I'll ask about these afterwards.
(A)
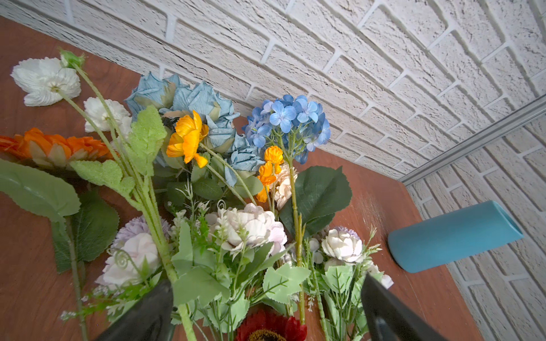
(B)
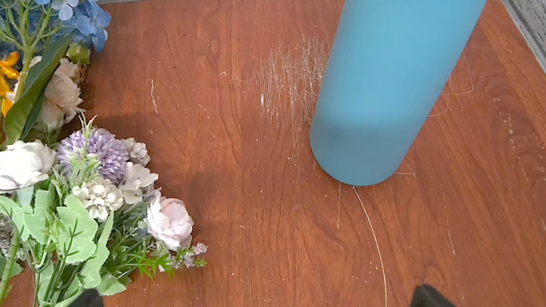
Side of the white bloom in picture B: left.
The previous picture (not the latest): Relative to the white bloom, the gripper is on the right.
